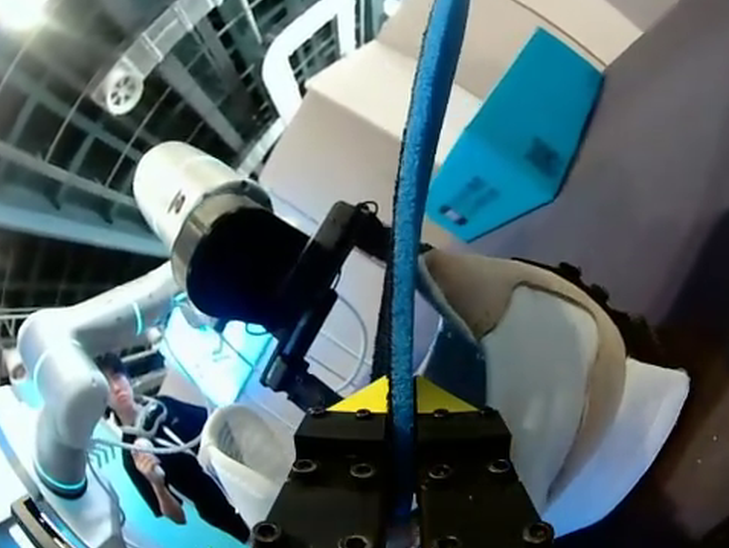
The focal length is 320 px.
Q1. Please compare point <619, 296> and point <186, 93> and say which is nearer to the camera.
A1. point <619, 296>

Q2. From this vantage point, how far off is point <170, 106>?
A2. 4.14 meters

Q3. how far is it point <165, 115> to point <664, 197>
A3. 6.08 meters

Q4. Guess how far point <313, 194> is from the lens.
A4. 1.92 meters

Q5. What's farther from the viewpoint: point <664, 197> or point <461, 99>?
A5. point <461, 99>

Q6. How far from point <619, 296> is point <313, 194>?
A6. 1.90 meters

